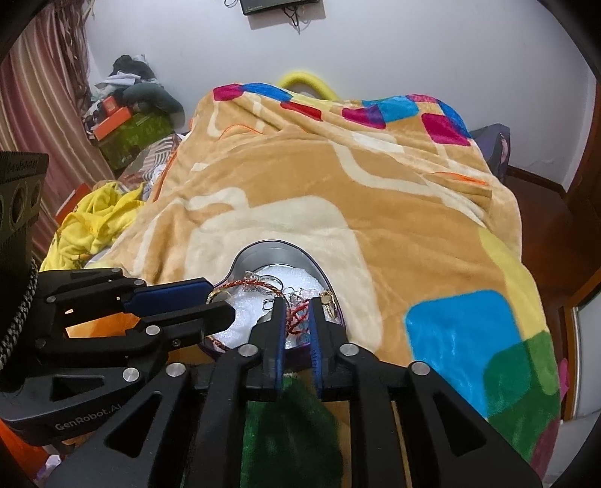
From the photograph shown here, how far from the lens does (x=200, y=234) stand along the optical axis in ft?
0.78

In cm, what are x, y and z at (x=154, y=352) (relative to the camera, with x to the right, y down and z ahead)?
(-5.9, 4.4, 7.9)

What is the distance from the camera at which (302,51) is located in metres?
0.91

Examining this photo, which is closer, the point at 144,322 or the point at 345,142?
the point at 144,322

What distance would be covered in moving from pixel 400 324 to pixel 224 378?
0.13 m

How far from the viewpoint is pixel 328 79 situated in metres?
1.02

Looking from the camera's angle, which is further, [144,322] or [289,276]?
[289,276]

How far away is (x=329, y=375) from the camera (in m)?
0.07

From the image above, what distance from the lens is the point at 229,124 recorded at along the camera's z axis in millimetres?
489

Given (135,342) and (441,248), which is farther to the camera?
(441,248)

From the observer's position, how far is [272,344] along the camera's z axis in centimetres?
8.4

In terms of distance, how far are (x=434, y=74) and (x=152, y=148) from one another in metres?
1.52

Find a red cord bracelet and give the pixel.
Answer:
(295, 319)

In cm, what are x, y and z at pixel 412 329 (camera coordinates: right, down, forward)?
(8.5, 5.7, 14.1)

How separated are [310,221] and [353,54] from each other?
120.8 centimetres

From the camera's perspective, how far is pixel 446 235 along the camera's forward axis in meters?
0.18

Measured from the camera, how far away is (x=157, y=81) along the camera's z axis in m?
1.15

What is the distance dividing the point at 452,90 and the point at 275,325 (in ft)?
4.72
